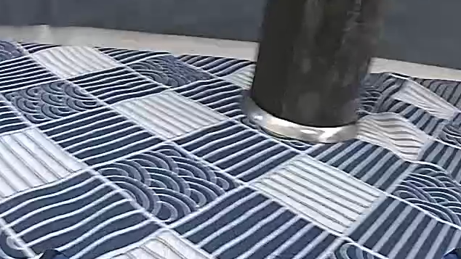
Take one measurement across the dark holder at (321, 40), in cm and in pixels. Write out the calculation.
Real span: about 9.9 cm
Edge pixels: (261, 31), (372, 56)
Span in pixels = sqrt((372 - 261)^2 + (56 - 31)^2) = 114 px
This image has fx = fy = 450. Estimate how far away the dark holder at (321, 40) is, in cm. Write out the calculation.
Distance = focal length * real span / span in pixels = 450 * 9.9 / 114 = 39.1 cm
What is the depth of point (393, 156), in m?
0.387
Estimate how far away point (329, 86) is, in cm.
37.5
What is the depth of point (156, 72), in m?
0.466
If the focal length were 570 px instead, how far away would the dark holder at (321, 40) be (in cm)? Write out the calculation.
Distance = focal length * real span / span in pixels = 570 * 9.9 / 114 = 49.5 cm
